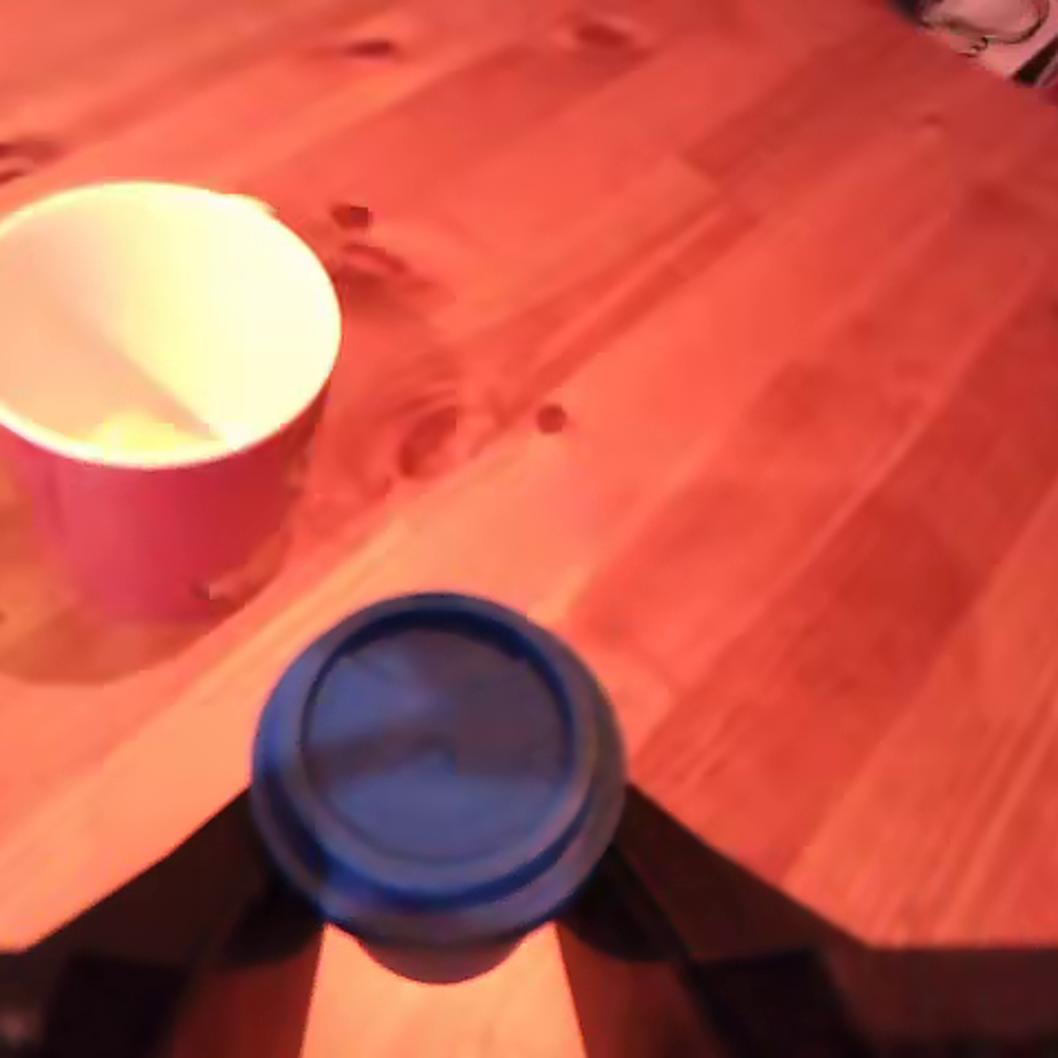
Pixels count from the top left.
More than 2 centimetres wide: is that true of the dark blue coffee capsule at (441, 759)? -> Yes
